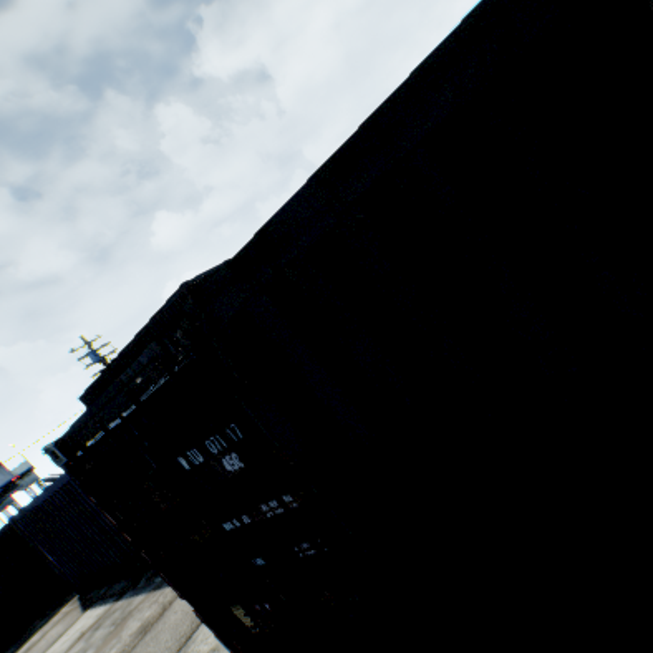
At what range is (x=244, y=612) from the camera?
4.51m

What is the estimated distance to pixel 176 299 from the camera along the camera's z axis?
67.5ft

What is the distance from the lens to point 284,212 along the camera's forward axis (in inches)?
89.8

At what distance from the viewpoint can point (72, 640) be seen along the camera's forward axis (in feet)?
40.5

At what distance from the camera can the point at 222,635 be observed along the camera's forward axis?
4.90 metres

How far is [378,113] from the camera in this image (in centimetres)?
186

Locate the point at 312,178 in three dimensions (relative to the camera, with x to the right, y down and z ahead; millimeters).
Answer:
(-35, -591, 2125)

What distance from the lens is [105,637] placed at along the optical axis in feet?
35.0

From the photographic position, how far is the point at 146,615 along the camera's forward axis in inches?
393

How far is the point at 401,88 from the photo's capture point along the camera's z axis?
1.77 meters
